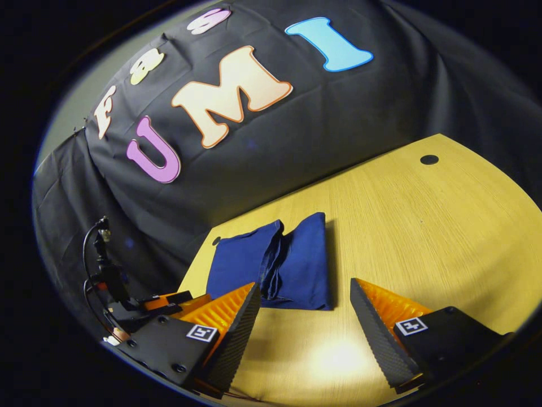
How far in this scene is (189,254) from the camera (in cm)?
106.2

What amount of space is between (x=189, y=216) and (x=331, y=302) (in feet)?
2.592

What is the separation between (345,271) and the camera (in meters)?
0.301

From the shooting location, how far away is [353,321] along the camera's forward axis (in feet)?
0.678

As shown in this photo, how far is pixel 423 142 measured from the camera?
44.9cm

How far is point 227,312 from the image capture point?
98 mm

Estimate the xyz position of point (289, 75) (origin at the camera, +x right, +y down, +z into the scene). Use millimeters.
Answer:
(33, -451, 426)

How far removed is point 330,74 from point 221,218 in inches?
31.33

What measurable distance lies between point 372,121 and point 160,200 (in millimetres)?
983

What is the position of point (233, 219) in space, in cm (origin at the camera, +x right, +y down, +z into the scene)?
(-18.2, 8.6, 85.2)

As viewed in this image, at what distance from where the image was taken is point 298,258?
13.84 inches

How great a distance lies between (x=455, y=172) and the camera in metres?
0.267

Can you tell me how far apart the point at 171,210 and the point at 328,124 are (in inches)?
32.57

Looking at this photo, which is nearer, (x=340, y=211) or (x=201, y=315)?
(x=201, y=315)

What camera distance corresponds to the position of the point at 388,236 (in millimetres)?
296

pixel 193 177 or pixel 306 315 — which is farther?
pixel 193 177

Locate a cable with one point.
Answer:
[85, 291]

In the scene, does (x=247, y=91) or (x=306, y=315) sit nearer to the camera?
(x=306, y=315)
